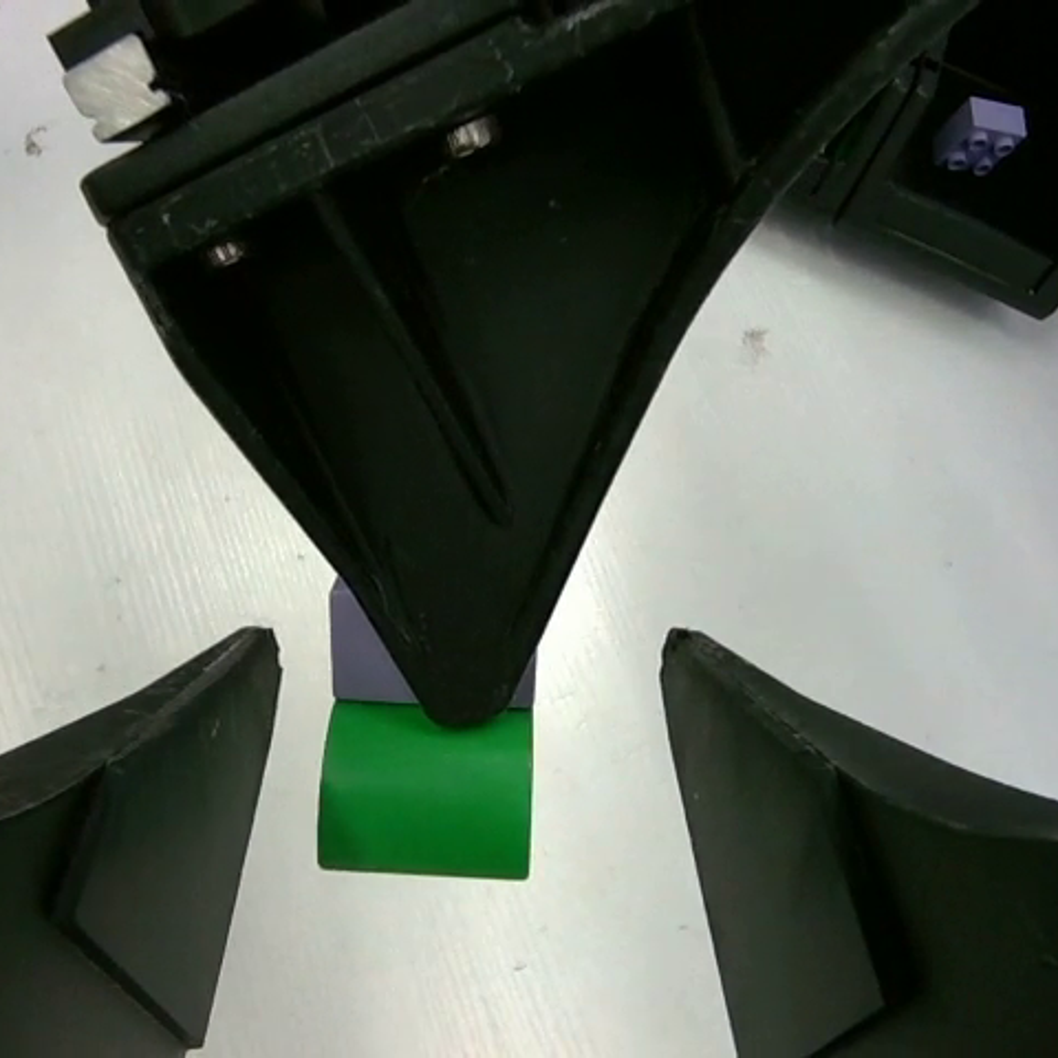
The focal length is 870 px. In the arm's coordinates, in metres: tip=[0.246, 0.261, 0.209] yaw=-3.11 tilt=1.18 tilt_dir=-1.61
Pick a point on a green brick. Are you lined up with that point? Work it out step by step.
Green brick: pixel (422, 799)
Spot straight below the gripper: (466, 646)
Offset right in the picture ≈ -0.009 m
Offset up in the picture ≈ -0.025 m
Picture right, in the arm's axes = (cos(yaw), sin(yaw)) = (cos(-3.11), sin(-3.11)) = (-1.000, -0.032)
Picture up, in the arm's axes = (-sin(yaw), cos(yaw)) = (0.032, -1.000)
Move = offset right × picture right + offset up × picture up = -0.009 × (-1.000, -0.032) + (-0.025) × (0.032, -1.000) = (0.008, 0.025) m
Goal = tip + move = (0.246, 0.261) + (0.008, 0.025) = (0.254, 0.286) m
Length of the move = √(0.008² + 0.025²) = 0.026 m
Lined up (within 0.02 m)? 0.026 ≥ 0.02, so no
